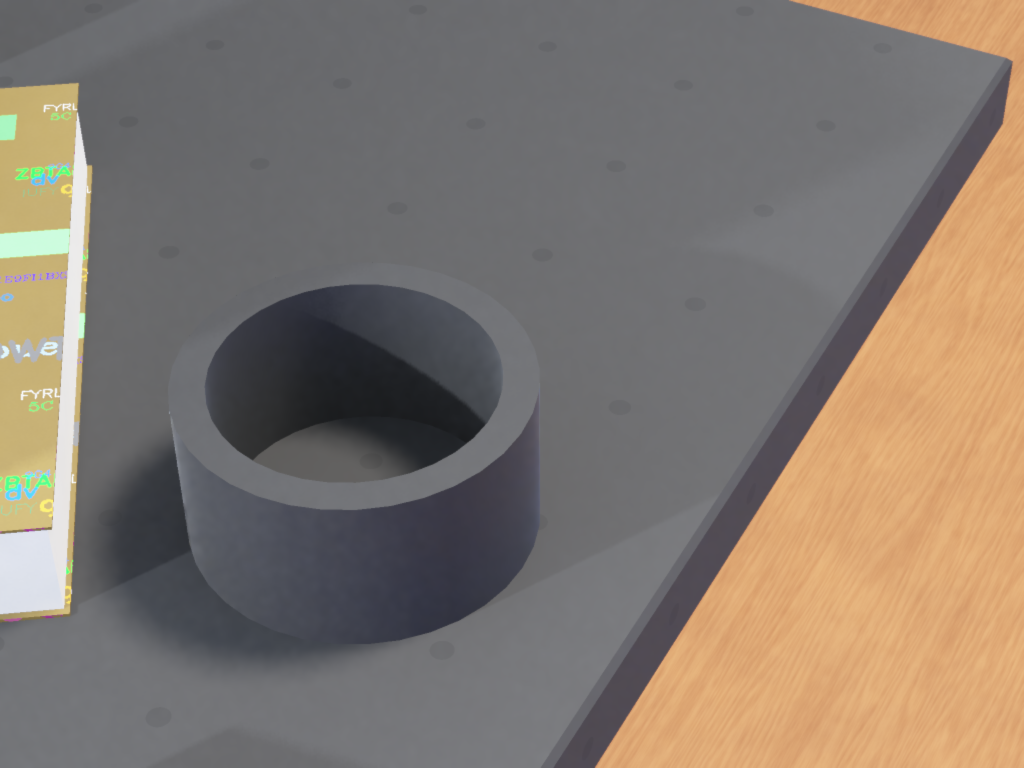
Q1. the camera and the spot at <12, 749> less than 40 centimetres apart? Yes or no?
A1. No

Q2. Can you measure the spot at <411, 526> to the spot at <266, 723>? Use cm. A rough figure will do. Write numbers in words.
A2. Six centimetres

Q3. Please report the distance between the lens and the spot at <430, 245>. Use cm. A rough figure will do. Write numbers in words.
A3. Sixty-nine centimetres

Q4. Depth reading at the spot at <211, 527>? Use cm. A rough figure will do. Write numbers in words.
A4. Fifty-seven centimetres

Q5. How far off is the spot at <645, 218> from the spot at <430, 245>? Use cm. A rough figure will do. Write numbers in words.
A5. Seven centimetres

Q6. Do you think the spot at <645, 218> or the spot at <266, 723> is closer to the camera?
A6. The spot at <266, 723>

